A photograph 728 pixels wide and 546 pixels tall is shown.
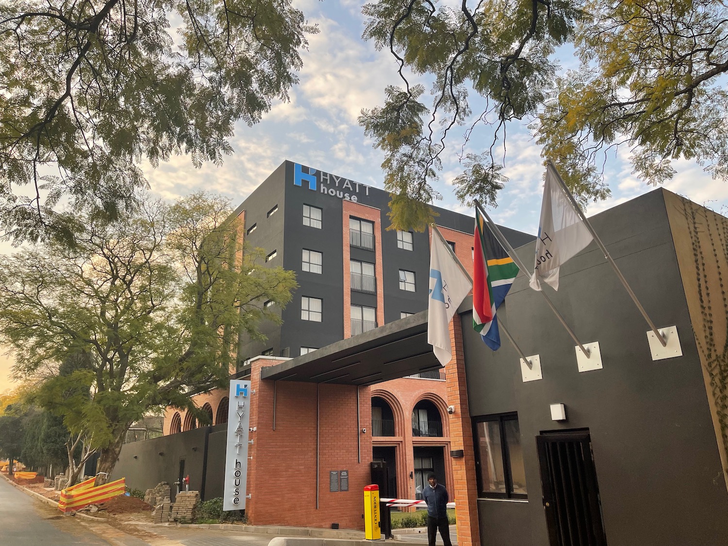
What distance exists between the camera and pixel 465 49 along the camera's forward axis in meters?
7.39

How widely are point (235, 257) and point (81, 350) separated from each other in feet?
24.0

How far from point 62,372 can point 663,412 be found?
3480 cm

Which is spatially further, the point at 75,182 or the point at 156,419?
the point at 156,419

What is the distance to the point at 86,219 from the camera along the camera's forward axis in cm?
814

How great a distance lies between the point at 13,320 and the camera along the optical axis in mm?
18562

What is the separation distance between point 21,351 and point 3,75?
1619cm

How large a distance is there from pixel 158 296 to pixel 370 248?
12056mm

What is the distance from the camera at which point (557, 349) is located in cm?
764

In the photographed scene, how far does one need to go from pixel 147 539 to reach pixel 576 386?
12202 millimetres

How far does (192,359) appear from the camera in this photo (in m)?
20.6

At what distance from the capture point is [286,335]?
23469 millimetres

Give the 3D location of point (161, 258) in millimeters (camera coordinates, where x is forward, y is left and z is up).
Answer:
(21734, 8602, 599)

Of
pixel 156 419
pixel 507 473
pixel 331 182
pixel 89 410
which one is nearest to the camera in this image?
pixel 507 473

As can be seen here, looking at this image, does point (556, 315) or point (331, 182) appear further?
point (331, 182)

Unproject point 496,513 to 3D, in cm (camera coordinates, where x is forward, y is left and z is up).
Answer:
(882, -229, -416)

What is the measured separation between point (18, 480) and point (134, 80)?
5531 cm

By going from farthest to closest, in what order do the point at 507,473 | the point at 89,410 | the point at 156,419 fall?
the point at 156,419
the point at 89,410
the point at 507,473

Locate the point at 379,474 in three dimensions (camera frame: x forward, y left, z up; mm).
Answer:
(18609, -575, -7356)

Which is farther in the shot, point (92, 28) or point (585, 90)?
point (585, 90)

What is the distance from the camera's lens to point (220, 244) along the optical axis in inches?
886

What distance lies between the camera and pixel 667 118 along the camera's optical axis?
836 centimetres

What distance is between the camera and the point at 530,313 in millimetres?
8242
